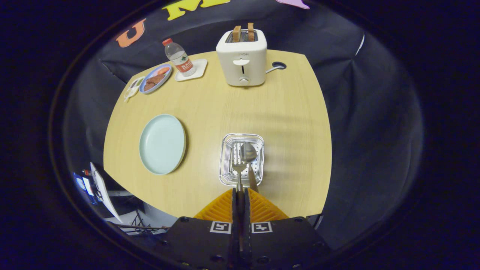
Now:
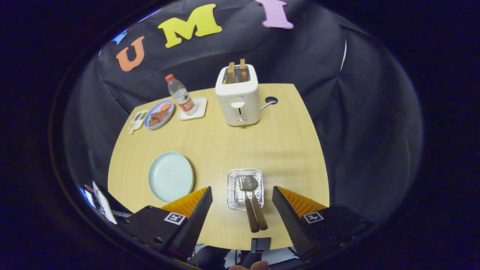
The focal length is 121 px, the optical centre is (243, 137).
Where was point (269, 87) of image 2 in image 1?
[278, 54]
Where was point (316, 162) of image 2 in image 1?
[322, 136]
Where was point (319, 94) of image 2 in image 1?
[331, 71]
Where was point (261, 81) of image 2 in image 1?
[269, 46]
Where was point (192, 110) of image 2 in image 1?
[191, 70]
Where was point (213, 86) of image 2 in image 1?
[215, 46]
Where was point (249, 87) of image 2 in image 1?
[256, 46]
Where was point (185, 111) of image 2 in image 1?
[182, 72]
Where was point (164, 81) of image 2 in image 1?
[162, 47]
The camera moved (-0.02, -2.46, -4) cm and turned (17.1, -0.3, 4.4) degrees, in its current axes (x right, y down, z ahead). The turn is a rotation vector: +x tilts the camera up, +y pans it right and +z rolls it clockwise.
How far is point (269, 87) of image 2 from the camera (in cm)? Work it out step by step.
In image 1: (278, 54)
Lens distortion: too large to triangulate
Depth ≈ 56.9 cm
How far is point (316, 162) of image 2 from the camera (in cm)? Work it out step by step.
In image 1: (322, 136)
Lens distortion: too large to triangulate
Depth ≈ 32.0 cm
